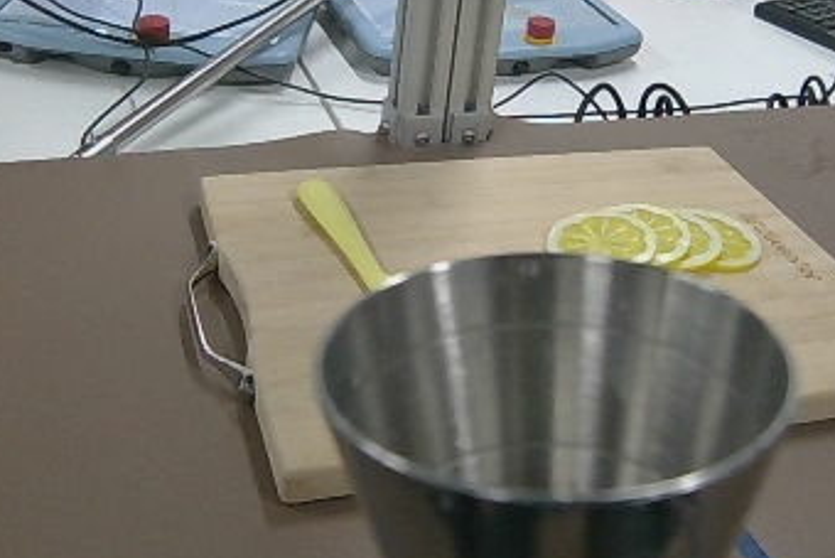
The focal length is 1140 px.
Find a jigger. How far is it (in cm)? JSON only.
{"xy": [556, 424], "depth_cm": 14.8}
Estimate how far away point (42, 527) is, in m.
0.424
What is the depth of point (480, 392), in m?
0.147
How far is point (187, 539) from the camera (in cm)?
42.6
